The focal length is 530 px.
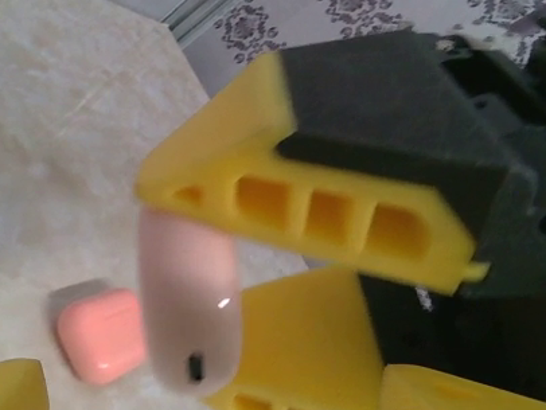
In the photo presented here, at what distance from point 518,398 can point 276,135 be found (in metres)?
0.052

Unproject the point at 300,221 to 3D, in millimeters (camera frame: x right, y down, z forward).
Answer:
(5, 3, 94)

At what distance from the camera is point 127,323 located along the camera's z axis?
28.0cm

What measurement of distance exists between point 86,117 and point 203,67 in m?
0.370

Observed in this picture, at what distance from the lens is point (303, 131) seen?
85 millimetres

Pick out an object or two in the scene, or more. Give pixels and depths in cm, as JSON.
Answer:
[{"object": "pale pink case", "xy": [184, 305], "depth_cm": 9.8}]

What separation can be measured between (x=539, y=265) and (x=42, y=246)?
259mm

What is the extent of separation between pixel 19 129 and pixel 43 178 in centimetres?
3.7

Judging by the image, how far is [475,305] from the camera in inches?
5.35

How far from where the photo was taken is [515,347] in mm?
115

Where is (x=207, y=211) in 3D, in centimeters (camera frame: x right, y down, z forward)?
(-1.2, 0.1, 9.8)

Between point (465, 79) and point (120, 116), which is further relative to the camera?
point (120, 116)

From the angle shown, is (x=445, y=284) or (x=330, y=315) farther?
(x=330, y=315)

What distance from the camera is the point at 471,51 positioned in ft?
0.415

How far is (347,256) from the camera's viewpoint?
94 mm

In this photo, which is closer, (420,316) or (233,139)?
(233,139)

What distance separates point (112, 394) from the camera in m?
0.273

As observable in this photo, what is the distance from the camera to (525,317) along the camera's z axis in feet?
0.366
